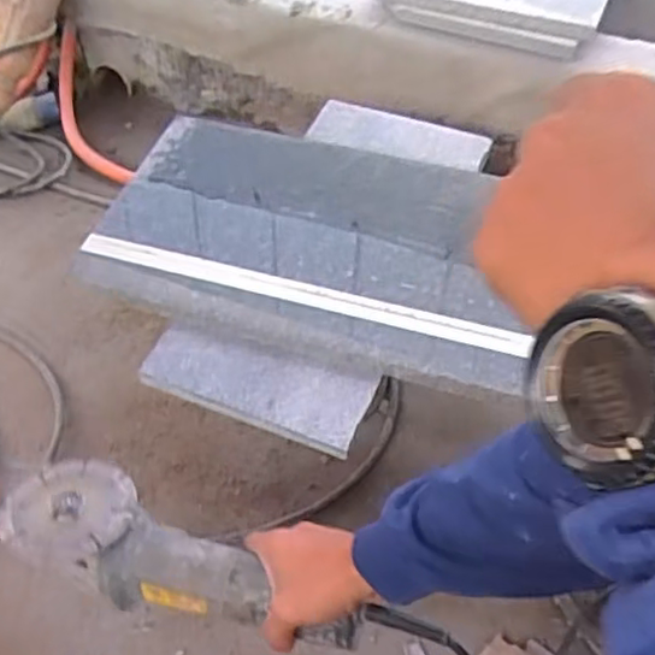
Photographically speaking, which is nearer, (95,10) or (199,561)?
(199,561)

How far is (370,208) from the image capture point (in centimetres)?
78.1

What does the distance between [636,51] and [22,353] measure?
2.791ft

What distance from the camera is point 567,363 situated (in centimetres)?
22.2

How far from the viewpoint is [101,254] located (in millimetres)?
724

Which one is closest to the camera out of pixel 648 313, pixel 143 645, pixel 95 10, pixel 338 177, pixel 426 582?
pixel 648 313

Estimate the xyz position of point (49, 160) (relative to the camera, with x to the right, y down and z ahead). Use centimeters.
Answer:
(-41.9, -25.2, 115.5)

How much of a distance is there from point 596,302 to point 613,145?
6.0 cm

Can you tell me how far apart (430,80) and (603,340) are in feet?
3.070

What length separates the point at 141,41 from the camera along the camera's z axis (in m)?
1.181

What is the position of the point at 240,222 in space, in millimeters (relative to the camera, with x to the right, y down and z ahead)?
(-87, -104, 772)

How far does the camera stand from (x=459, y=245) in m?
0.754

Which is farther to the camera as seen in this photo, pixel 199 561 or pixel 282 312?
pixel 282 312

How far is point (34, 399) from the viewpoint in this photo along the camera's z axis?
0.875 metres

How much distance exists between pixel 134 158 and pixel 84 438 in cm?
47.8

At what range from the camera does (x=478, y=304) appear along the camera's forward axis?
710 millimetres

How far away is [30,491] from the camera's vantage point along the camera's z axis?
1.996 feet

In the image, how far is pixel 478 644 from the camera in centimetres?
72.5

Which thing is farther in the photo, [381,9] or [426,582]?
[381,9]

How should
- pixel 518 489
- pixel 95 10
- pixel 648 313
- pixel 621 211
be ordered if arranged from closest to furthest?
pixel 648 313 < pixel 621 211 < pixel 518 489 < pixel 95 10

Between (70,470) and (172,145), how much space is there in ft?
1.245

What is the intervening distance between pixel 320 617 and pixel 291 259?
34.5 cm

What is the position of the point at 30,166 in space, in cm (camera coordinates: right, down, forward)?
(-44.5, -24.1, 114.5)
